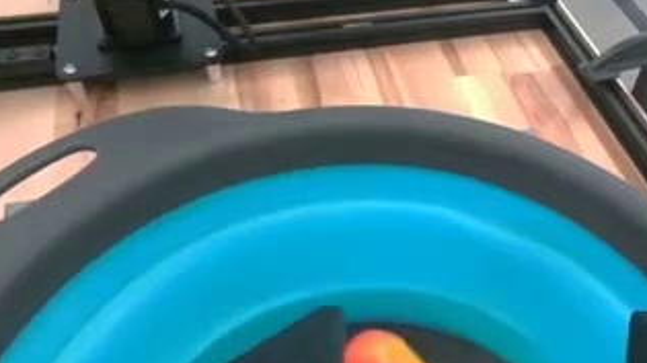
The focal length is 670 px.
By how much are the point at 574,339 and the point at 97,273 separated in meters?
0.14

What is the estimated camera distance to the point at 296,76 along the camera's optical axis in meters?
0.58

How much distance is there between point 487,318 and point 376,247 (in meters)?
0.04

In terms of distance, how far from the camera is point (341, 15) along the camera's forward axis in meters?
0.63

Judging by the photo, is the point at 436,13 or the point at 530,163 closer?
the point at 530,163

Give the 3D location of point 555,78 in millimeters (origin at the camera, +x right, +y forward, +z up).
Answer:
(208, 575, 93)

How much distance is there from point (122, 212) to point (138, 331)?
0.03 metres

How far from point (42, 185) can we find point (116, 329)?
1.63 inches

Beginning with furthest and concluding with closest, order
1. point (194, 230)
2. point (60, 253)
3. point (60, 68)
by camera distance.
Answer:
1. point (60, 68)
2. point (194, 230)
3. point (60, 253)

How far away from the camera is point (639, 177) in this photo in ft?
1.62

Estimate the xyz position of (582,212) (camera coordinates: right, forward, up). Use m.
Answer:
(0.076, 0.185, -0.009)

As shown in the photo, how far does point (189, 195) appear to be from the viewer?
191 millimetres

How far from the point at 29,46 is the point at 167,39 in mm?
114

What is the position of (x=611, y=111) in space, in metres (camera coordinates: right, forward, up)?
(0.244, 0.536, 0.060)

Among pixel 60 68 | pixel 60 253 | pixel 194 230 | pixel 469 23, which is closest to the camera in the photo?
pixel 60 253

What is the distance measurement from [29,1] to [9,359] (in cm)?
55.8

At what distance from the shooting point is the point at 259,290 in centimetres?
20.7

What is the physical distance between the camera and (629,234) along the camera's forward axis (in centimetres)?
17.5

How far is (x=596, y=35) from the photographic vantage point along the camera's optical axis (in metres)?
2.07

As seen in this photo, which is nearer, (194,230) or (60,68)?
(194,230)

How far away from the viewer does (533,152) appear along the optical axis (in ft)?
0.62

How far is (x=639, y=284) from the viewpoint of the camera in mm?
174

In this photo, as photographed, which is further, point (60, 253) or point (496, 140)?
point (496, 140)
